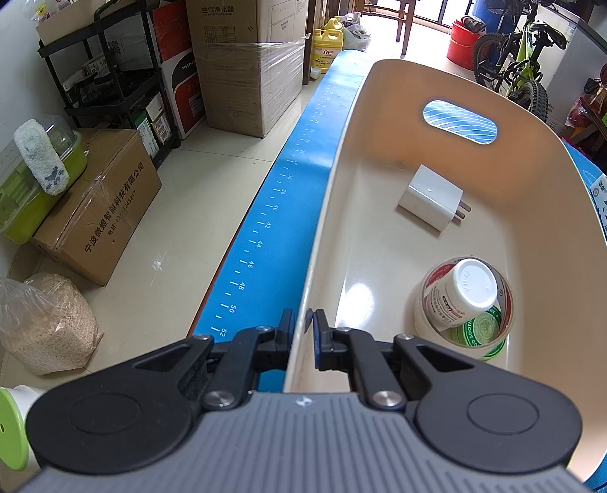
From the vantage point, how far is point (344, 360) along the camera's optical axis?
0.306 feet

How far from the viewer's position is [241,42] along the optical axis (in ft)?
2.109

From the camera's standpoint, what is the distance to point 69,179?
20.23 inches

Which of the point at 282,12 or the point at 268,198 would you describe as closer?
the point at 268,198

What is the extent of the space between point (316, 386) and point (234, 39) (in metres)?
0.847

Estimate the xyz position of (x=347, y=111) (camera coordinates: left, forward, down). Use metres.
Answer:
(-0.056, 0.336, -0.174)

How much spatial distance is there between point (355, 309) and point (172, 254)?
646mm

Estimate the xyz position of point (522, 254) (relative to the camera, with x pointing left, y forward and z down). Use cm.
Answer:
(-21.7, 22.2, 0.8)

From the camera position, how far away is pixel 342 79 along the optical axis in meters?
0.381

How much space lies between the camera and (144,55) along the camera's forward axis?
616 mm

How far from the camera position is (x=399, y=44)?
1551 mm

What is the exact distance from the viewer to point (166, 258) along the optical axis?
71.5cm

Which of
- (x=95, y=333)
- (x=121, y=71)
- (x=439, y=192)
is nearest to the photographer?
(x=439, y=192)

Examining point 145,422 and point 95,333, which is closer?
point 145,422

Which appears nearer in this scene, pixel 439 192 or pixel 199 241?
pixel 439 192

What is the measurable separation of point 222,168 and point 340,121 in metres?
0.645

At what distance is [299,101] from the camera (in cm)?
108.5

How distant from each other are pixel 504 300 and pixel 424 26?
9.979 ft

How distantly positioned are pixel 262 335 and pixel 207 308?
123 millimetres

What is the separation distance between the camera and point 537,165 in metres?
0.204

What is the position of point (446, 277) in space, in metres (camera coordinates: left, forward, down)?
(-0.094, 0.171, 0.020)

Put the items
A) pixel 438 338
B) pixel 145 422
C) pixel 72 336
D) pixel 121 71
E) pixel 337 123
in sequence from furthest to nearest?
pixel 121 71 → pixel 72 336 → pixel 337 123 → pixel 438 338 → pixel 145 422

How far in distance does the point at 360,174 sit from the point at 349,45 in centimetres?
146.6
